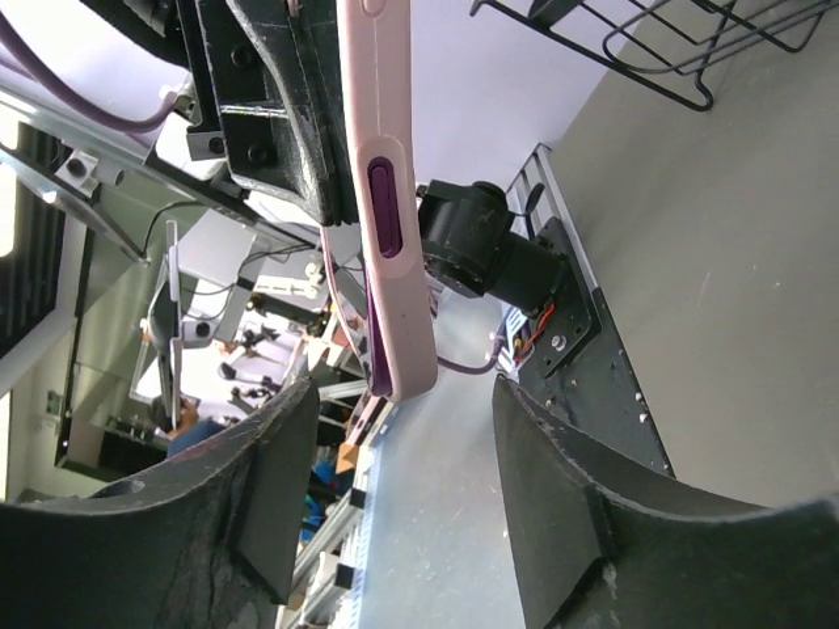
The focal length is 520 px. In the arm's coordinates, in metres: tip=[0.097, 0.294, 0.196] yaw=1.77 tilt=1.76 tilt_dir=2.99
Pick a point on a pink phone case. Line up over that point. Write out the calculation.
Pink phone case: at (374, 26)
Where the gripper would land: right of the image
Gap right in the image: about 0.077 m (as if seen from straight overhead; perspective puts the point's pixel left of the landing spot)
Gap up in the image: about -0.030 m
Image right, in the arm's axes = (cos(yaw), sin(yaw)) = (cos(1.77), sin(1.77)) = (-0.198, 0.980)
Image up, in the arm's axes = (-sin(yaw), cos(yaw)) = (-0.980, -0.198)
Move = gap right * image right + gap up * image up = 0.077 * (-0.198, 0.980) + (-0.030) * (-0.980, -0.198) = (0.014, 0.081) m
Target = tip + move = (0.097, 0.294) + (0.014, 0.081) = (0.111, 0.375) m
Length of the move = sqrt(0.014^2 + 0.081^2) = 0.082 m
Lined up already (within 0.02 m)? 0.082 >= 0.02, so no
